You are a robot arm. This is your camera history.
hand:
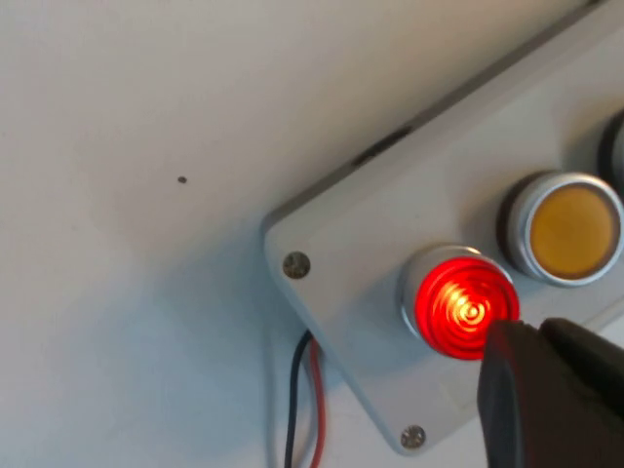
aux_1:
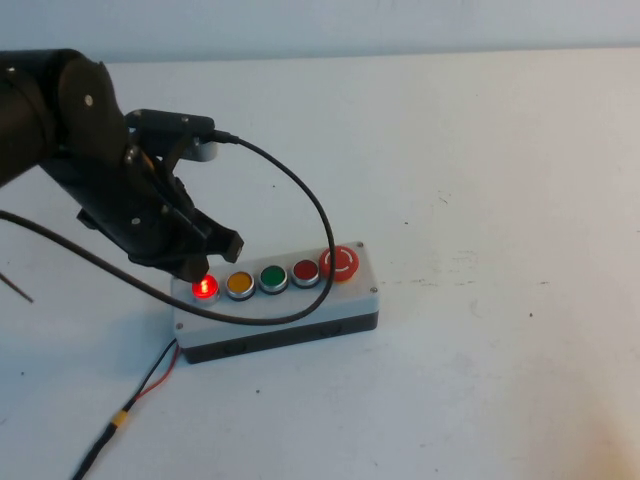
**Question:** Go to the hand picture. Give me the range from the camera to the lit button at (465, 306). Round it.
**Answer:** 14 cm

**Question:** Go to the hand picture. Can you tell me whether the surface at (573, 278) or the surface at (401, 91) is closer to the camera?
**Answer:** The surface at (573, 278)

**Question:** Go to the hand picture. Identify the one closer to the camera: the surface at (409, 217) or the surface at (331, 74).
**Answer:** The surface at (409, 217)

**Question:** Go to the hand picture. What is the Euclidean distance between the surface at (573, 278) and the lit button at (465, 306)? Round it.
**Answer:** 3 cm

